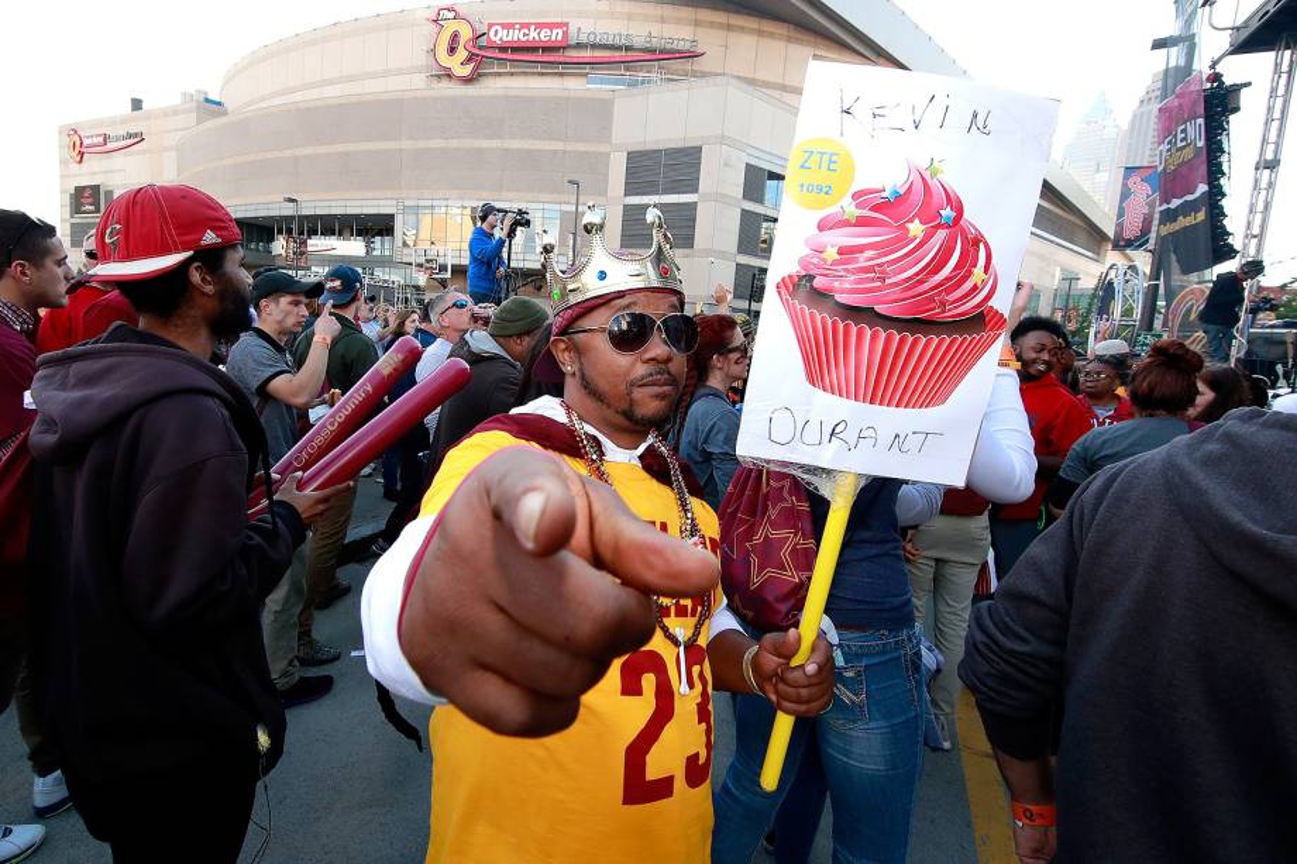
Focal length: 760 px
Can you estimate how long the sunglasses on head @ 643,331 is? Approx. 0.181 m.
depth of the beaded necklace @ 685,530 Approx. 1.010 m.
